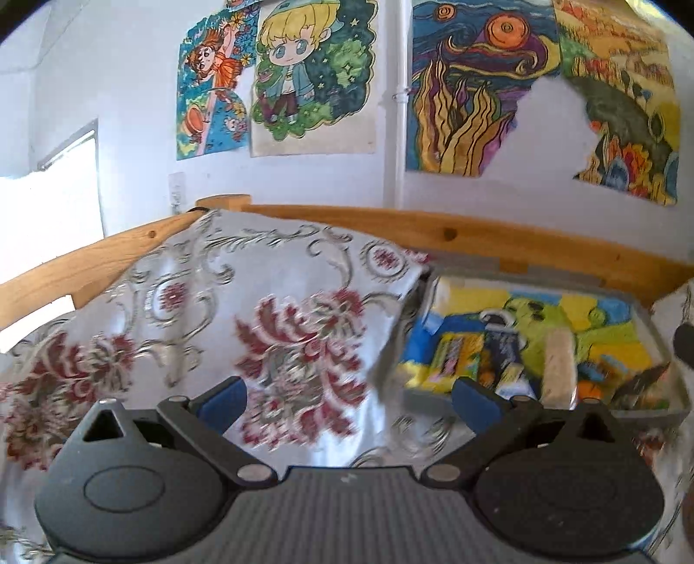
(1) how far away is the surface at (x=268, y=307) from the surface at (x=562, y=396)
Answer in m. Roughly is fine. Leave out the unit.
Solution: 0.31
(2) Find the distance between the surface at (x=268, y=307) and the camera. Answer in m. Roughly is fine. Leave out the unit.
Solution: 0.34
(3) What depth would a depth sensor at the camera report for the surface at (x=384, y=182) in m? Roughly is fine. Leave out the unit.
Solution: 0.53
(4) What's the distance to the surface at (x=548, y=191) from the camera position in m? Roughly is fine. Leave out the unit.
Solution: 0.44
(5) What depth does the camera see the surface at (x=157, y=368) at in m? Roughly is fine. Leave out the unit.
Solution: 0.29
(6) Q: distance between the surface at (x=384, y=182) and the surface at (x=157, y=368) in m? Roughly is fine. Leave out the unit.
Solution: 0.45
